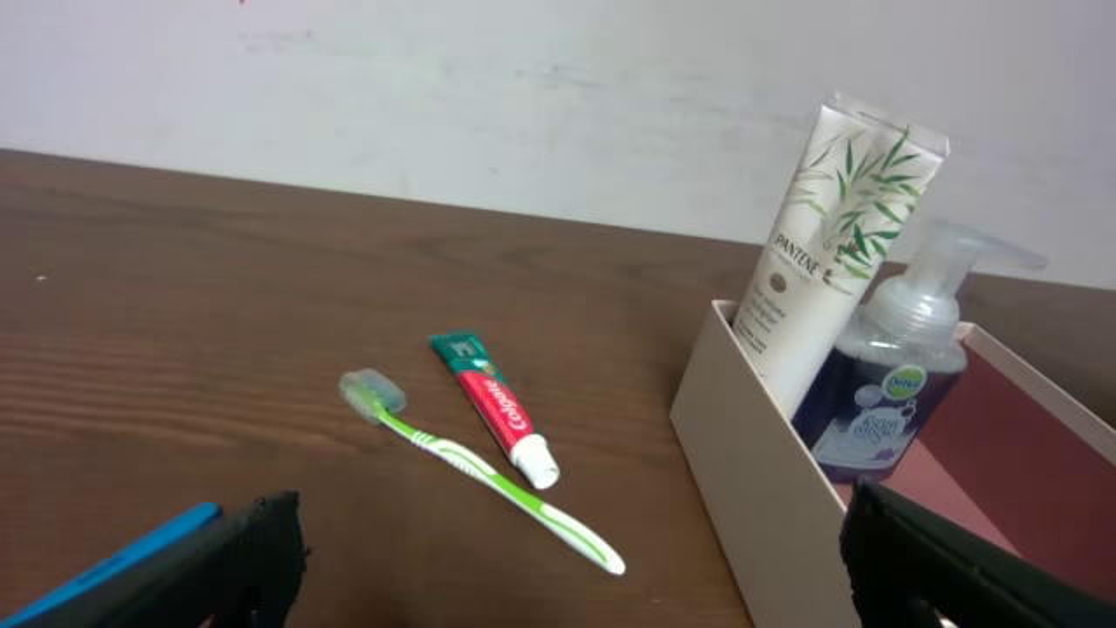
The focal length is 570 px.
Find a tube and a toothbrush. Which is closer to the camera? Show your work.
Tube: pixel (874, 157), depth ≈ 23.8 cm
Toothbrush: pixel (374, 395), depth ≈ 32.6 cm
Compare the depths: 23.8 < 32.6
Closer to the camera: tube
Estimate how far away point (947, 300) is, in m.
0.29
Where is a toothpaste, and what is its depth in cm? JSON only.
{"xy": [459, 348], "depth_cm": 37.6}
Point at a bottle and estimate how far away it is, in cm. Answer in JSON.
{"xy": [897, 360], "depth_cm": 29.8}
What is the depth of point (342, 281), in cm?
44.2
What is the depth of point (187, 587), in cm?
6.7
